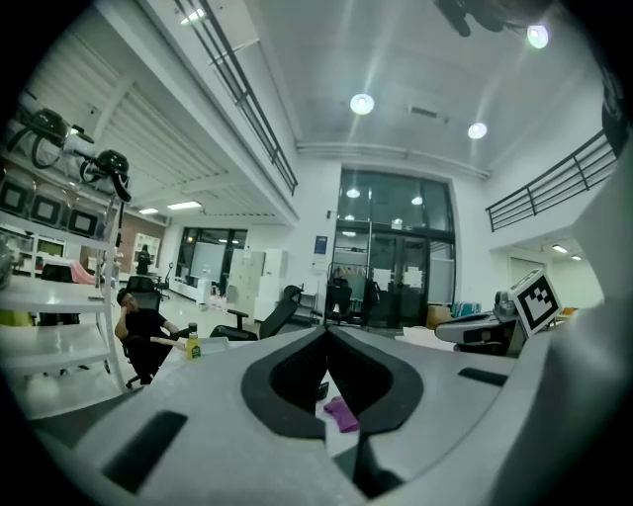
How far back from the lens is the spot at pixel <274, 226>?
about 3877 millimeters
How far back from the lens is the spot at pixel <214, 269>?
about 4124 millimeters
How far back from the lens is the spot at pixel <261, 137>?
about 2101 millimeters
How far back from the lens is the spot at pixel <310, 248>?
about 3669 millimeters
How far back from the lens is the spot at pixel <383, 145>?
about 3428 millimeters
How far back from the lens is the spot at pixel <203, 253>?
about 4271 millimeters
